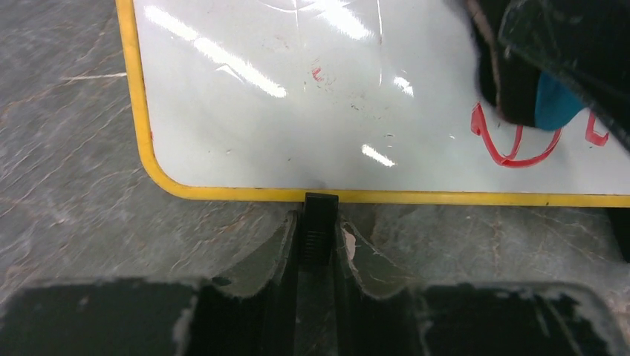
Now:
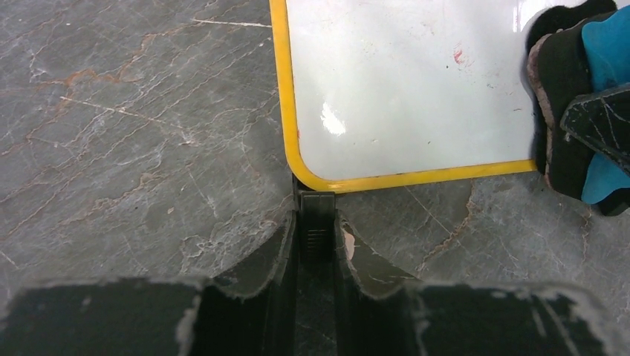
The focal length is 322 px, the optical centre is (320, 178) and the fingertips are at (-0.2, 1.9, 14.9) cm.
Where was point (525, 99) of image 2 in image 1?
[396, 125]
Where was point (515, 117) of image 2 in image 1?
[386, 143]
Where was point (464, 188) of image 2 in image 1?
[367, 219]
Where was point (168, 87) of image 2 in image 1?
[36, 161]
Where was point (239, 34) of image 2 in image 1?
[115, 87]
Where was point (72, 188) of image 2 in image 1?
out of view
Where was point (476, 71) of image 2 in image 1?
[338, 90]
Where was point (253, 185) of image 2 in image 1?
[138, 258]
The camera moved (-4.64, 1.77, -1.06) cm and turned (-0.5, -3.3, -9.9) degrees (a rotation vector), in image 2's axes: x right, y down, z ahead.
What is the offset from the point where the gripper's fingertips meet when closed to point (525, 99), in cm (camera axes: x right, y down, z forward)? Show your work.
Match in image 1: (396, 125)
Lens distortion: small
Without the rotation = (396, 125) rotated by (0.5, 3.3, 9.9) degrees = (424, 137)
Disparity in x = 424 - 525 = -101 px
Pixels from centre = 424 - 320 = 104 px
Depth = (focal length × move right - pixels from centre × move ahead) / disparity = (322 × (-4.64) - 104 × (-1.06)) / (-101) = (-1494.08 - (-110.24)) / (-101) = -1383.84 / (-101) = 13.7 cm
Right of the camera = (x - centre x) × depth / focal length = (525 - 320) × 13.7 / 322 = 8.7 cm
Down from the camera = (y - centre y) × depth / focal length = (99 - 178) × 13.7 / 322 = -3.4 cm
From the fingertips = (right, down, depth) - fingertips = (8.7, -3.4, 13.7) - (-0.2, 1.9, 14.9) = (8.9, -5.3, -1.2) cm
Between the fingers? no
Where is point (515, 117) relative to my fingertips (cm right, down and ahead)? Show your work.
Match in image 1: (386, 143)
Lens distortion: small
Without the rotation = (386, 143) rotated by (0.5, 3.3, 9.9) degrees = (411, 153)
Disparity in x = 411 - 515 = -104 px
Pixels from centre = 411 - 320 = 91 px
Depth = (focal length × move right - pixels from centre × move ahead) / disparity = (322 × (-4.64) - 91 × (-1.06)) / (-104) = (-1494.08 - (-96.46)) / (-104) = -1397.62 / (-104) = 13.4 cm
Right of the camera = (x - centre x) × depth / focal length = (515 - 320) × 13.4 / 322 = 8.1 cm
Down from the camera = (y - centre y) × depth / focal length = (117 - 178) × 13.4 / 322 = -2.5 cm
From the fingertips = (right, down, depth) - fingertips = (8.1, -2.5, 13.4) - (-0.2, 1.9, 14.9) = (8.3, -4.4, -1.5) cm
Between the fingers? no
